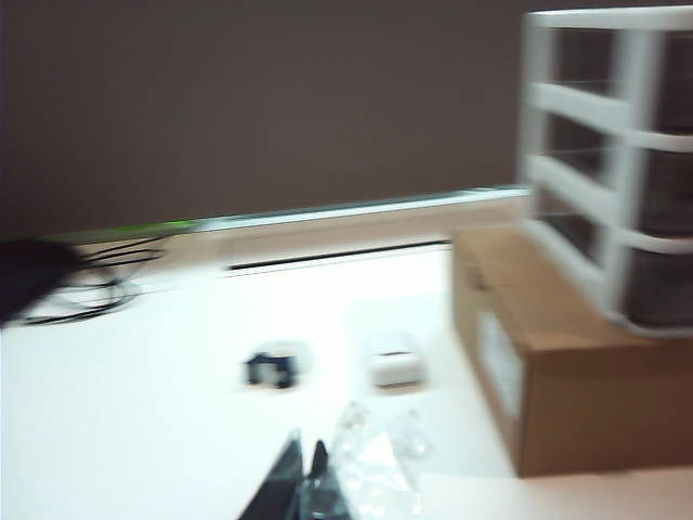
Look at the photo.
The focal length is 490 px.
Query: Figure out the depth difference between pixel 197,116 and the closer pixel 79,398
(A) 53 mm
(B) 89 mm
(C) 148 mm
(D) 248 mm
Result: D
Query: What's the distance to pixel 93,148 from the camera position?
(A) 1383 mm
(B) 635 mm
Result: B
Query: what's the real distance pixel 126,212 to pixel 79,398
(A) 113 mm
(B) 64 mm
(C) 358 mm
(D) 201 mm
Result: C
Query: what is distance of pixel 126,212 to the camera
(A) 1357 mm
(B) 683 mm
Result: B
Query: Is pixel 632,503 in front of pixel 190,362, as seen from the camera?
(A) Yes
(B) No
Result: A
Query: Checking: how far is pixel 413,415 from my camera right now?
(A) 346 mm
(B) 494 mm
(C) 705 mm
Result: A
